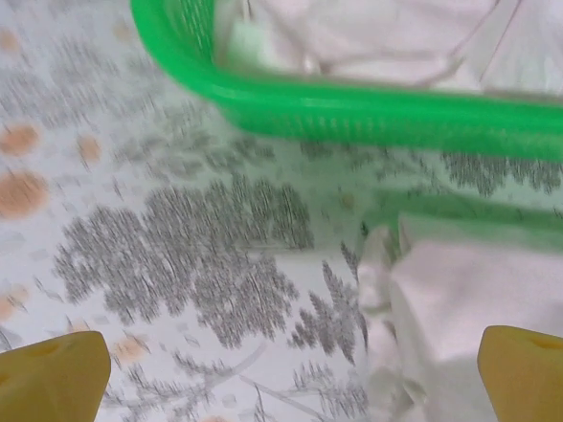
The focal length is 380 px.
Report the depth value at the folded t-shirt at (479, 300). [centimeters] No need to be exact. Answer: 20 centimetres
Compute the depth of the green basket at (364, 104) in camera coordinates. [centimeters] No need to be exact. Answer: 16 centimetres
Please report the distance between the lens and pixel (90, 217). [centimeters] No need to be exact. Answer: 23 centimetres
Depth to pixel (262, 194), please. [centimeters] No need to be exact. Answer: 25 centimetres
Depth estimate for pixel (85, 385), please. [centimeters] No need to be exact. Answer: 9 centimetres
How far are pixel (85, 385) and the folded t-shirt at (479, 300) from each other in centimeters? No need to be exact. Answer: 19 centimetres
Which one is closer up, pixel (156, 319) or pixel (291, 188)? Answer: pixel (156, 319)
